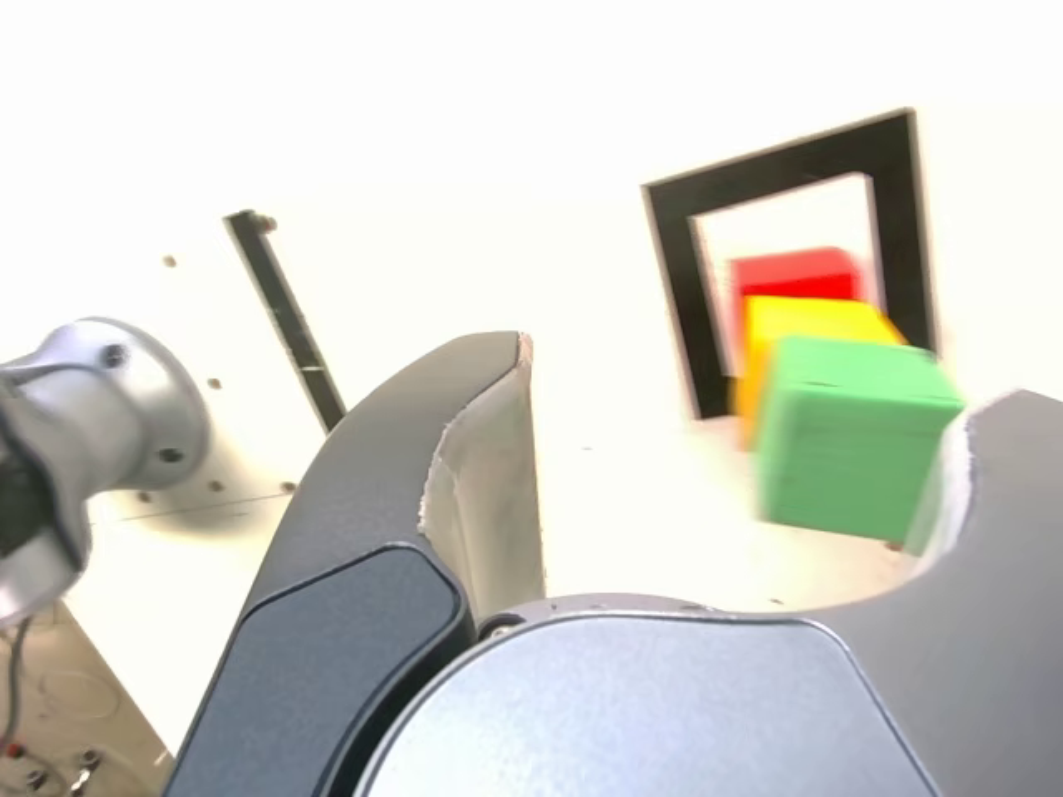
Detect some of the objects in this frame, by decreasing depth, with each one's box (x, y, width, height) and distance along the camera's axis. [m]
black square frame: [643, 110, 294, 308], 0.231 m
red cube: [731, 247, 133, 98], 0.220 m
yellow cube: [732, 296, 173, 151], 0.202 m

